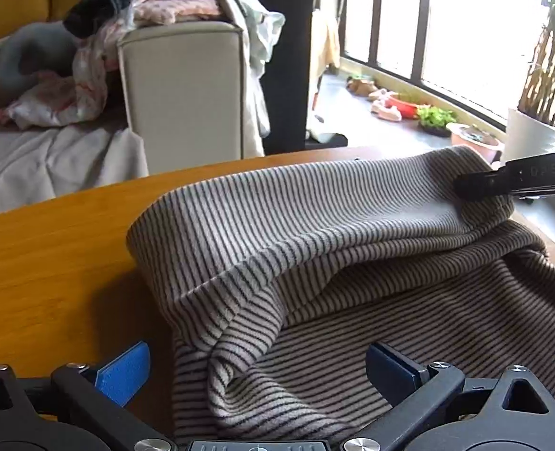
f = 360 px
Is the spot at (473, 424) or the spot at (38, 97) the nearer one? spot at (473, 424)
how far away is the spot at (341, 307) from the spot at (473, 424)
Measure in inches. 5.2
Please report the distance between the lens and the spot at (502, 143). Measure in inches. 72.0
